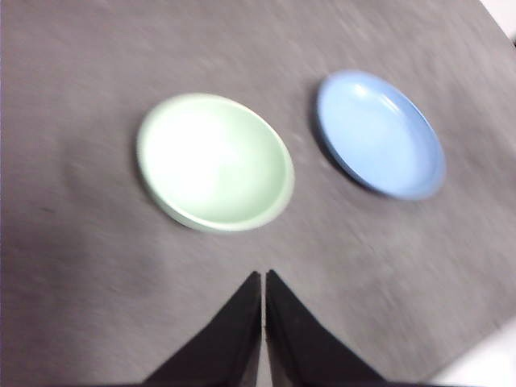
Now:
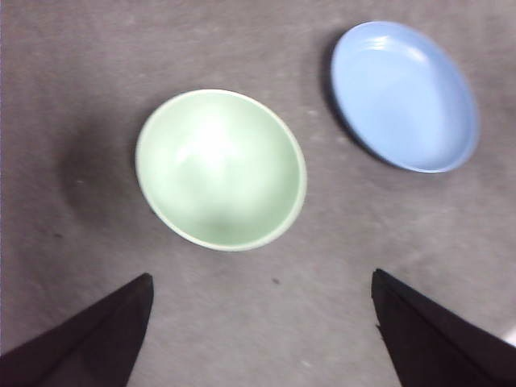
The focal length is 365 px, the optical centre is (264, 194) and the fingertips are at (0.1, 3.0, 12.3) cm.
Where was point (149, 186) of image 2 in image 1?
[149, 166]
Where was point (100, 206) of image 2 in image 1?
[96, 189]
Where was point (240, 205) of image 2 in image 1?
[229, 201]
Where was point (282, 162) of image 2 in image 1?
[272, 168]
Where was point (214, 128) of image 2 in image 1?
[215, 135]
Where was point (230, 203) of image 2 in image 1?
[221, 198]
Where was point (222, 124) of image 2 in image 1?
[222, 132]
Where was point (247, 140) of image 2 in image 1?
[243, 149]
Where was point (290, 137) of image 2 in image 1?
[283, 147]
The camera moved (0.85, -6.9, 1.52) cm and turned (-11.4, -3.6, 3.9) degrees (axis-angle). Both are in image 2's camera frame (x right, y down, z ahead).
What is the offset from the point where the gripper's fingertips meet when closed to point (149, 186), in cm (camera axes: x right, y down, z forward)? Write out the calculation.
Same point in image 1: (149, 166)
Lens distortion: small
Without the rotation = (149, 166) rotated by (11.4, 3.6, -3.9) degrees = (166, 99)
Parallax in y = 99 - 186 = -87 px
Pixels from centre = 99 - 194 = -95 px
Depth = (focal length * move down - pixels from centre * move ahead) / parallax = (365 * (-6.9) - (-95) * 1.52) / (-87) = (-2518.5 - (-144.4)) / (-87) = -2374.1 / (-87) = 27.3 cm
Right of the camera = (x - centre x) * depth / focal length = (149 - 264) * 27.3 / 365 = -8.6 cm
Down from the camera = (y - centre y) * depth / focal length = (186 - 194) * 27.3 / 365 = -0.6 cm
Offset = (right, down, depth) - fingertips = (-8.6, -0.6, 27.3) - (0.1, 3.0, 12.3) = (-8.7, -3.6, 15.0) cm
Would closing now pinch that exact spot? no
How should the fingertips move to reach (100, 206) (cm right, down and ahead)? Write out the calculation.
Same point in image 1: (96, 189)
Lens distortion: small
Without the rotation = (96, 189) rotated by (11.4, 3.6, -3.9) degrees = (118, 127)
Parallax in y = 127 - 206 = -79 px
Pixels from centre = 127 - 194 = -67 px
Depth = (focal length * move down - pixels from centre * move ahead) / parallax = (365 * (-6.9) - (-67) * 1.52) / (-79) = (-2518.5 - (-101.84)) / (-79) = -2416.66 / (-79) = 30.6 cm
Right of the camera ~ -13.6 cm
Down from the camera ~ 1.1 cm
Offset = (right, down, depth) - fingertips = (-13.6, 1.1, 30.6) - (0.1, 3.0, 12.3) = (-13.7, -1.9, 18.3) cm
Would closing now pinch that exact spot? no
